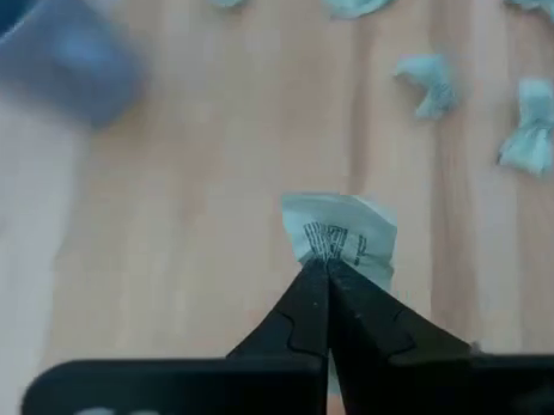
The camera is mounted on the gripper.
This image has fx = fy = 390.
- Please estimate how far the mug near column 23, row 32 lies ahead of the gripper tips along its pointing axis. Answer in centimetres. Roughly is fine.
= 10
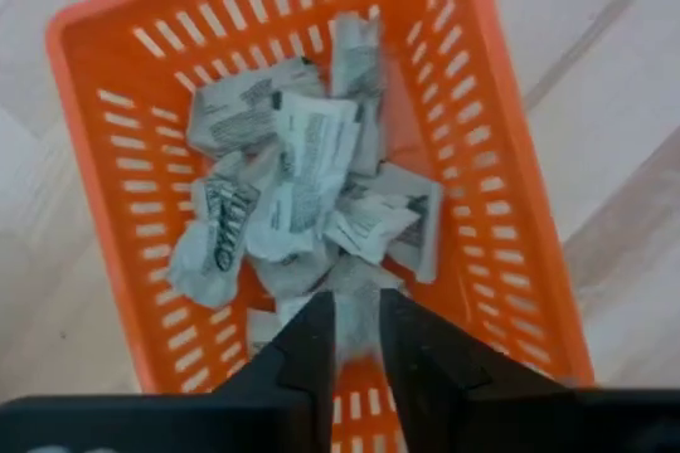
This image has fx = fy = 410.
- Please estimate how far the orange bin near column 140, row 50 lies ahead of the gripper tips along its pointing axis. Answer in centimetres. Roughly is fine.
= 4
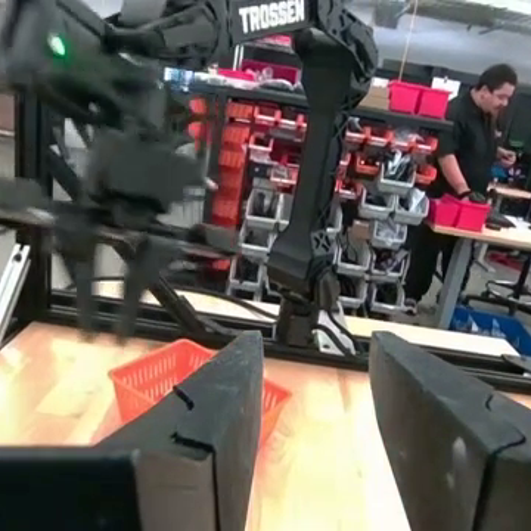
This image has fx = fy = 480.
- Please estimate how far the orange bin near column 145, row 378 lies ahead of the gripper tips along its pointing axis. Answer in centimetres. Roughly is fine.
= 33
